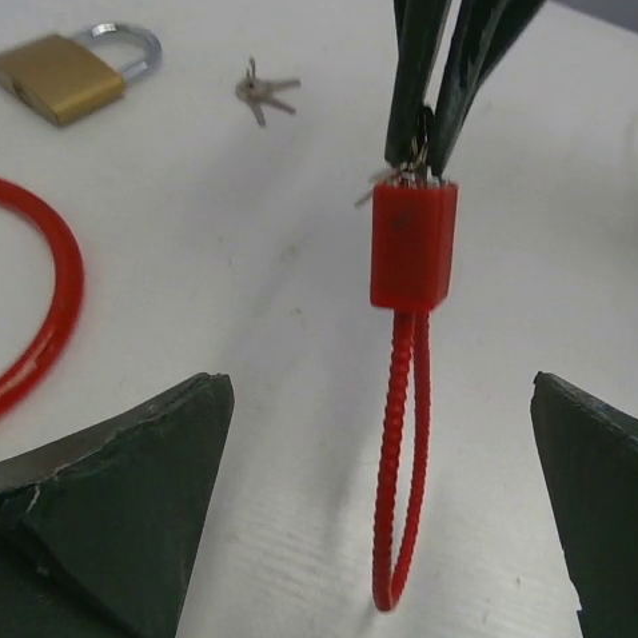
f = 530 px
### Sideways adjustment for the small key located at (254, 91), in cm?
Left by 9.0 cm.

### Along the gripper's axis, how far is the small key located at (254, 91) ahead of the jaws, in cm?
About 27.2 cm.

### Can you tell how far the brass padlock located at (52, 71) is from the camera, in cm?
About 31.7 cm.

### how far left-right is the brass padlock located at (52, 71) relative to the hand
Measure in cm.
Left by 20.3 cm.

